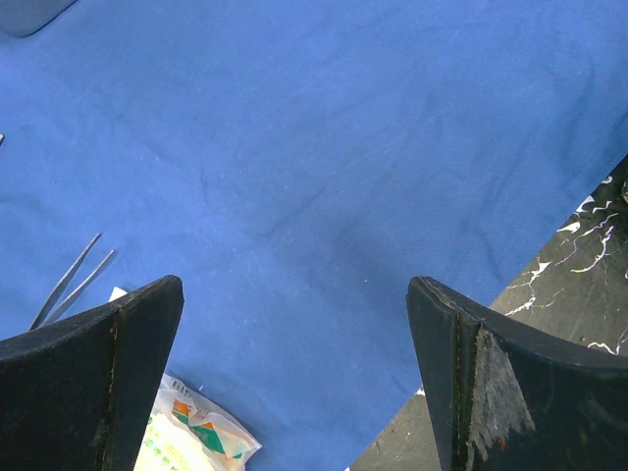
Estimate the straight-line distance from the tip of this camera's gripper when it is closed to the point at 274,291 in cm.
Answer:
14.1

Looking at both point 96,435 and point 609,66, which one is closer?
point 96,435

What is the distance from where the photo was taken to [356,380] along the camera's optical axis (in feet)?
0.901

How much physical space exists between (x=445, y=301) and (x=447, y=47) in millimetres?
232

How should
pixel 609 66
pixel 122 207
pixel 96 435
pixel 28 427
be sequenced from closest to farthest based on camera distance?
pixel 28 427 → pixel 96 435 → pixel 609 66 → pixel 122 207

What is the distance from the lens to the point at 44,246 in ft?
1.049

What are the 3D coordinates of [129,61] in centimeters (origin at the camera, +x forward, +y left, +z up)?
(31.4, 15.3, 14.6)

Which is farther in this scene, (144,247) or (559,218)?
(144,247)

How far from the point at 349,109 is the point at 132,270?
210mm

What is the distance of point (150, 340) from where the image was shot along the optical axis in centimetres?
11.7

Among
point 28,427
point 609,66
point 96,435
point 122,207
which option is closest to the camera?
point 28,427

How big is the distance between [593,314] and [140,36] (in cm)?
40.0

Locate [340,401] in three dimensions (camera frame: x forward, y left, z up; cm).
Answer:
(27.6, -1.9, -11.7)

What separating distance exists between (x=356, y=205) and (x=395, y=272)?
55mm

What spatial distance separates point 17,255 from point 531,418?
38.8cm

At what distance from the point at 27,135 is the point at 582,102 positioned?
432mm

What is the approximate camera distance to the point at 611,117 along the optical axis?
0.837 ft

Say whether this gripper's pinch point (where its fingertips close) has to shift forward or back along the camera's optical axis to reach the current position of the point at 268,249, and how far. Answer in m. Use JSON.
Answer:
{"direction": "forward", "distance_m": 0.140}

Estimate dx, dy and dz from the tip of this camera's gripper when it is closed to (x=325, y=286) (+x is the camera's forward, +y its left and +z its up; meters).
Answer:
(0.132, -0.016, -0.017)

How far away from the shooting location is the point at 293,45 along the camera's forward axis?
29.2cm

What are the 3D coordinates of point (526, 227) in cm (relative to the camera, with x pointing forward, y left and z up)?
(26.1, -14.4, 0.8)

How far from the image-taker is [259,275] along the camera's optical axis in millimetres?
289

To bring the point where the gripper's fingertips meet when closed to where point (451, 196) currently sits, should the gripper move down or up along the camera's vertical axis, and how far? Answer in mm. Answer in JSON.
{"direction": "up", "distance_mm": 46}

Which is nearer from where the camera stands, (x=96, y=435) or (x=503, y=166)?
(x=96, y=435)

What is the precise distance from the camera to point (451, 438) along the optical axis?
105 millimetres

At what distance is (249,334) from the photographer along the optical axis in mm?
289

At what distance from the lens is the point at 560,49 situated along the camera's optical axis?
10.31 inches
